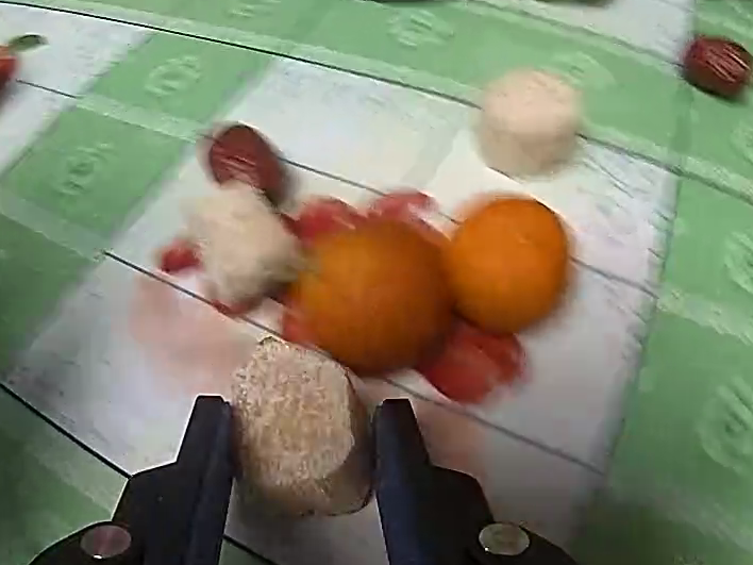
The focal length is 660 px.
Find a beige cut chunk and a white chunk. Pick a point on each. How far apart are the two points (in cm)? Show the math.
Beige cut chunk: at (301, 435), depth ≈ 11.0 cm
White chunk: at (532, 113), depth ≈ 15.9 cm
Difference across the image ≈ 9.0 cm
Depth difference = 15.9 - 11.0 = 4.9 cm
Straight-line distance = √(difference across the image² + depth difference²) = √(9.0² + 4.9²) = 10.2 cm
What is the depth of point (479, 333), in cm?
14.3
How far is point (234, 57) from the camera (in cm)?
22.1
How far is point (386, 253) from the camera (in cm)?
12.4
